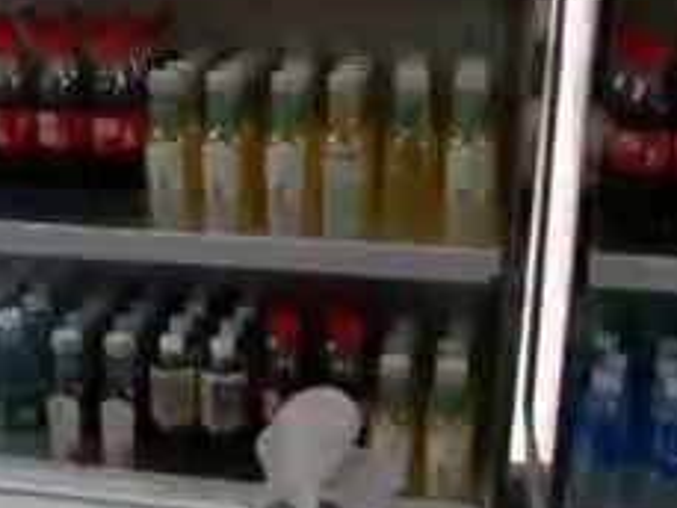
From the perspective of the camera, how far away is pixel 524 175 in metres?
1.03

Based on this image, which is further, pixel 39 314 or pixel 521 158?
pixel 39 314

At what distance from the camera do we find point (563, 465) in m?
1.12

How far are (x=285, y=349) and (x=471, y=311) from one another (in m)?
0.28

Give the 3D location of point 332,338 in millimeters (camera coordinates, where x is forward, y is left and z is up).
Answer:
(1216, 9, -106)

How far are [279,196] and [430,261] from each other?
0.642 feet

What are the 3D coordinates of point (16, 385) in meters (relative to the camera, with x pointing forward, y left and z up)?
(1.293, 0.437, -0.178)

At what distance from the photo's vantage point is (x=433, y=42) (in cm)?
146.1

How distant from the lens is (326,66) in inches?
49.88

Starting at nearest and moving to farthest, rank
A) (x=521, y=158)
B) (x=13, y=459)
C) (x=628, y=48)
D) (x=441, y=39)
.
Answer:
(x=521, y=158) < (x=628, y=48) < (x=13, y=459) < (x=441, y=39)

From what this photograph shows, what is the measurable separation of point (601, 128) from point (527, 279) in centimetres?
17.0

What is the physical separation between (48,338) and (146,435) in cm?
18.9

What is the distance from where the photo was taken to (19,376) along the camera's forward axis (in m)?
1.29

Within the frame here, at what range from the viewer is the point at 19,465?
1.27 meters

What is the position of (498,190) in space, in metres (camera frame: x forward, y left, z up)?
(1.153, -0.183, 0.071)

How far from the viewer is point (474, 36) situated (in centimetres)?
145.5

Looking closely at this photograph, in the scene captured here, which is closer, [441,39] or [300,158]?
[300,158]

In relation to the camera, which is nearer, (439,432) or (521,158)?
(521,158)

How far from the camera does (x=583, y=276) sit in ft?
3.48

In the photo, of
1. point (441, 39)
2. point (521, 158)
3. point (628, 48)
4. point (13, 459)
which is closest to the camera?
point (521, 158)

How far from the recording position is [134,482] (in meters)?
1.24

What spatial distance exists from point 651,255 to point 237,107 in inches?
19.87

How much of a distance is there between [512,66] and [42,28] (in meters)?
0.61
